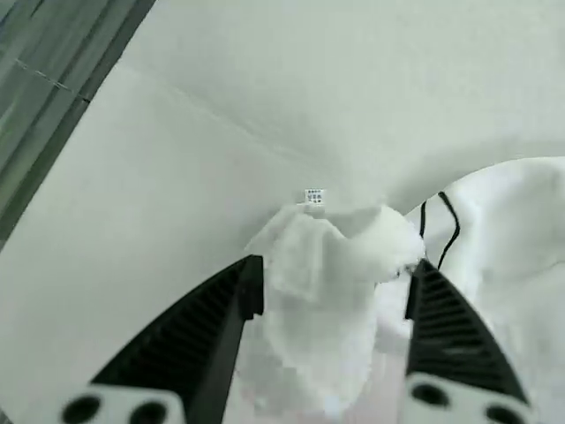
- What's the camera's distance to the spot at pixel [152, 244] in centimeters?
- 30.0 centimeters
- From the camera, how far is the spot at pixel [281, 141] in centimeters?
- 28.8 centimeters
- Of the two, the spot at pixel [31, 250] and the spot at pixel [214, 293], which is closest to the camera?
- The spot at pixel [214, 293]
- Relative to the spot at pixel [551, 177], how far back does the spot at pixel [274, 15] sit in centimeters?
- 6.1 centimeters
- How far is the spot at pixel [261, 202] located from the spot at pixel [281, 141] in centimeters?
- 4.6 centimeters
- What depth does the camera see the spot at pixel [261, 202] at in centimeters?
- 28.5 centimeters
